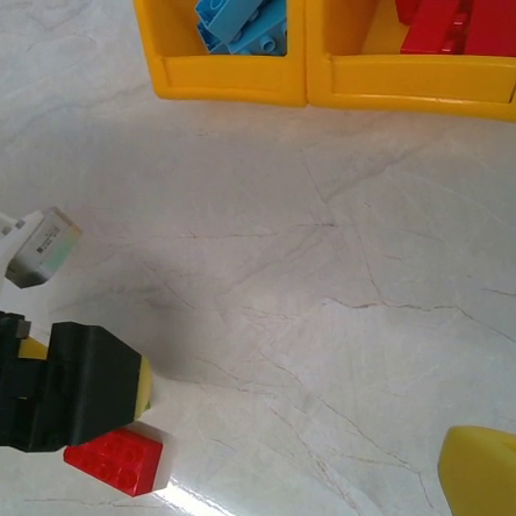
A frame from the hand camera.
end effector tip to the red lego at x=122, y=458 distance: 216mm.
